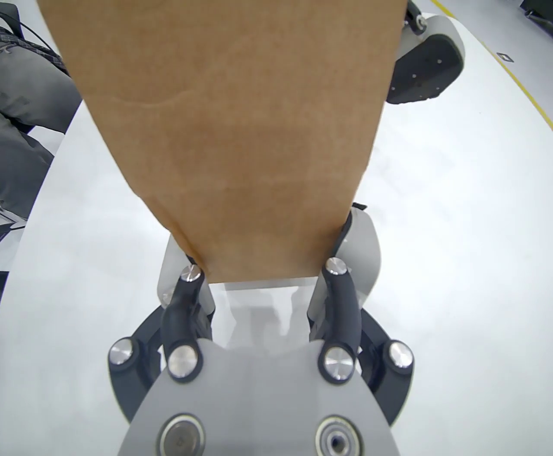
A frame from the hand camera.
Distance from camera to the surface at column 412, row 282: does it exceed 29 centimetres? No
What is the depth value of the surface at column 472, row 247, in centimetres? 15.8 centimetres
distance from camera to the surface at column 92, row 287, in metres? 0.171 metres
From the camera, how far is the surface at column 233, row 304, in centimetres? 15.8 centimetres
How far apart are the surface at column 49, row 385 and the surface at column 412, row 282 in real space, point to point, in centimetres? 28.9 centimetres
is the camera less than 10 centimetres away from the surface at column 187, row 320 Yes
